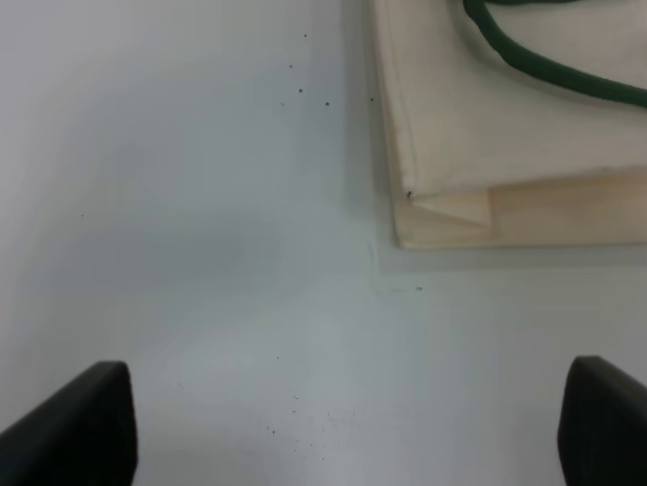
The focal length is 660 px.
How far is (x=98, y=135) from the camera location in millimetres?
455

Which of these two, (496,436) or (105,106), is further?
(105,106)

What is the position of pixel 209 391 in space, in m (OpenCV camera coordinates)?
(-0.062, 0.080, 0.357)

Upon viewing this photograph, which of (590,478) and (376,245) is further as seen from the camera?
(376,245)

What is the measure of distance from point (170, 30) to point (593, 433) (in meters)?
0.47

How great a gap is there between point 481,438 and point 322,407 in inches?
3.34

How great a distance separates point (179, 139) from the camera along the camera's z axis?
1.487 feet

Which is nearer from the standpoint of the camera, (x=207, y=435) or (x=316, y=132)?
(x=207, y=435)

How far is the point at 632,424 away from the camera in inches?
3.83

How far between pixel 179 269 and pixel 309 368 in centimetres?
10.2

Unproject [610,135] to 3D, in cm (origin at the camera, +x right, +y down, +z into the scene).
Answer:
(17.2, -6.5, 39.6)

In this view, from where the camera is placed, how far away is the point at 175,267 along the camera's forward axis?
0.40 meters

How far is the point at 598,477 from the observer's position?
0.11 metres

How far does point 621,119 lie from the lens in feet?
1.33

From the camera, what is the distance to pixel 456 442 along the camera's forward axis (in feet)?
1.12

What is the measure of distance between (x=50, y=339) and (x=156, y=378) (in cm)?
6.7

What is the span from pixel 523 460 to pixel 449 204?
5.80 inches

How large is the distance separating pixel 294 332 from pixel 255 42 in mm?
242

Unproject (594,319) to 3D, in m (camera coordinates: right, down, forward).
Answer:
(0.157, 0.044, 0.382)

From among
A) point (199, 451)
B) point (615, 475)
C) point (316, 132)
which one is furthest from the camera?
point (316, 132)

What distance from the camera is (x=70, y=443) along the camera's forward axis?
9.7cm

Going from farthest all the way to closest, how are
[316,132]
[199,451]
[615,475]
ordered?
[316,132], [199,451], [615,475]

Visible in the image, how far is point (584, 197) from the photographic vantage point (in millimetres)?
421
